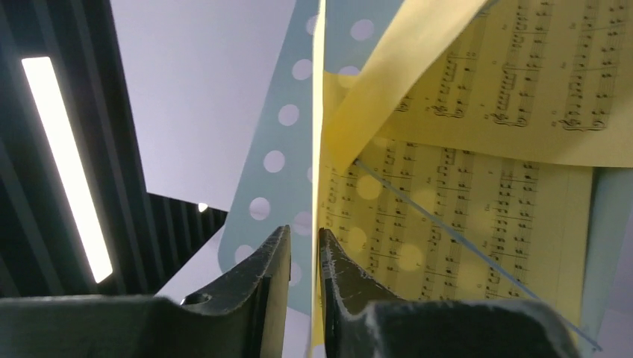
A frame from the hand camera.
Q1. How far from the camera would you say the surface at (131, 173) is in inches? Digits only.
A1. 69.8

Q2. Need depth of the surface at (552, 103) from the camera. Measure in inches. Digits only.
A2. 8.3

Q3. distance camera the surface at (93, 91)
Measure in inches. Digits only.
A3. 58.3

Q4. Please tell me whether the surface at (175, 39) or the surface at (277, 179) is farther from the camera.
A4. surface at (175, 39)

